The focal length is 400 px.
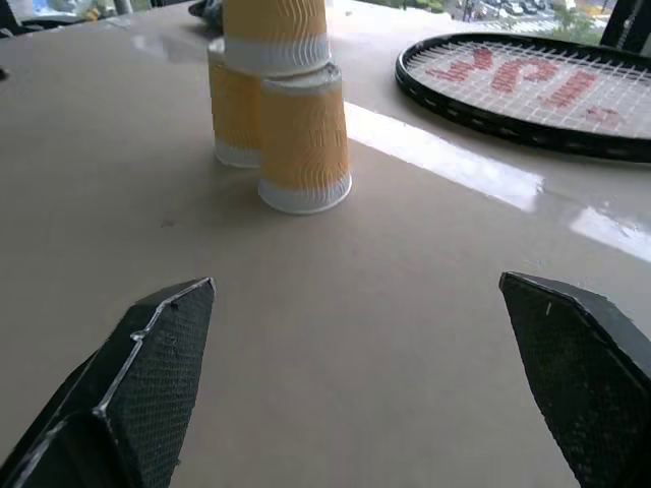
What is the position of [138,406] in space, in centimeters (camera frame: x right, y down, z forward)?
(-2.9, 2.6, 6.4)

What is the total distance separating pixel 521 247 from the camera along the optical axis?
0.238 m

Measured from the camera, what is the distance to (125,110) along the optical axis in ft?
1.325

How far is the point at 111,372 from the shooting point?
0.201ft

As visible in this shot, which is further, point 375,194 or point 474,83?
point 474,83

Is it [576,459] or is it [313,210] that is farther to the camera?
[313,210]

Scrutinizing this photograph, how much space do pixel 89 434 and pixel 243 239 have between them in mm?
201

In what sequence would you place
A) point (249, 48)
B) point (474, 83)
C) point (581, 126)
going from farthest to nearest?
point (474, 83), point (581, 126), point (249, 48)

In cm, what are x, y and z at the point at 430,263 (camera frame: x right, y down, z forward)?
(6.3, 1.1, 23.1)

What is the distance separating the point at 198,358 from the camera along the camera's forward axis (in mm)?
91

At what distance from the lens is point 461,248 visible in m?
0.239

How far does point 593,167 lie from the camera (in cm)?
30.9

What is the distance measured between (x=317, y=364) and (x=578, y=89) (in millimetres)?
423

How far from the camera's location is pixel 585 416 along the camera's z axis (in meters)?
0.070

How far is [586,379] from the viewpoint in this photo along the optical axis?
70 millimetres

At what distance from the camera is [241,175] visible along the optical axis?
12.15 inches

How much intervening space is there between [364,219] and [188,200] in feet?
0.414

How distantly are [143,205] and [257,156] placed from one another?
0.306 feet

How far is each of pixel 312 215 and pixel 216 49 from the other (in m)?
0.136

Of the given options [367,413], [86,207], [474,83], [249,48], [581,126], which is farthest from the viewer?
[474,83]

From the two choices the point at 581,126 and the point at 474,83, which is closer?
the point at 581,126

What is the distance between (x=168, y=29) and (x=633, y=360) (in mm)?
723

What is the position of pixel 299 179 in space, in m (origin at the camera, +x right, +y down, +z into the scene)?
(-0.014, -0.043, 0.270)
